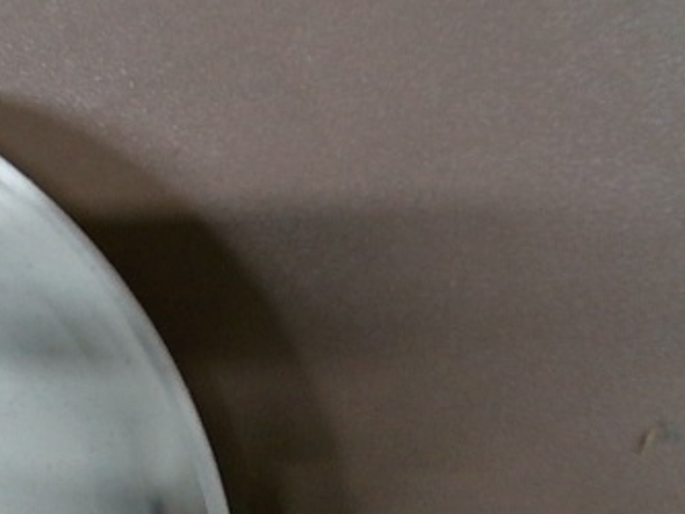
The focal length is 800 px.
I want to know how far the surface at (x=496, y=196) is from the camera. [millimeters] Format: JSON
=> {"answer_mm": 139}
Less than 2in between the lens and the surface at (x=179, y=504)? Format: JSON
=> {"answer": false}
